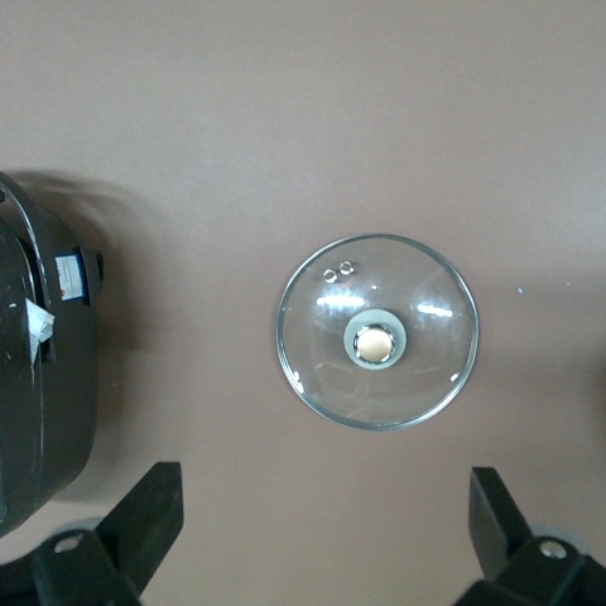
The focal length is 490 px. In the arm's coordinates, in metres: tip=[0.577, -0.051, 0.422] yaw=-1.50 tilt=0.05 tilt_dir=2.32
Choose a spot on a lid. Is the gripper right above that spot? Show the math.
Lid: pixel (376, 316)
Where the gripper would land: (362, 323)
Error right in the picture ~ 0.017 m
Error up in the picture ~ 0.007 m
Picture right, in the arm's axes = (cos(yaw), sin(yaw)) = (cos(-1.50), sin(-1.50)) = (0.071, -0.997)
Picture up, in the arm's axes = (-sin(yaw), cos(yaw)) = (0.997, 0.071)
Move = error right * picture right + error up * picture up = 0.017 * (0.071, -0.997) + 0.007 * (0.997, 0.071) = (0.008, -0.016) m
New position = tip + move = (0.577, -0.051) + (0.008, -0.016) = (0.585, -0.067) m
Distance to move = sqrt(0.008**2 + (-0.016)**2) = 0.018 m
Lined up (within 0.02 m)? 0.018 < 0.02, so yes
